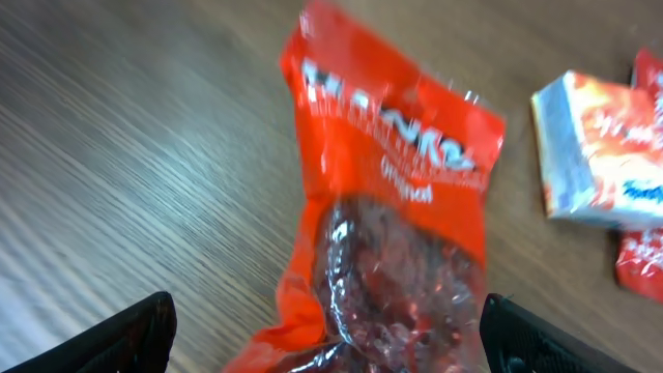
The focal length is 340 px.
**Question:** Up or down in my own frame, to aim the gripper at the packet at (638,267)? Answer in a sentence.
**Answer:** For pointing at the packet at (638,267), the required vertical shift in gripper coordinates is down.

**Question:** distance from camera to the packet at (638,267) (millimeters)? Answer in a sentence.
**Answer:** The camera is separated from the packet at (638,267) by 169 mm.

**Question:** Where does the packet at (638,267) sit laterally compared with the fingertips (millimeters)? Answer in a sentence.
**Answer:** I need to move sideways to line up with the packet at (638,267), and the move is 157 mm to the right.

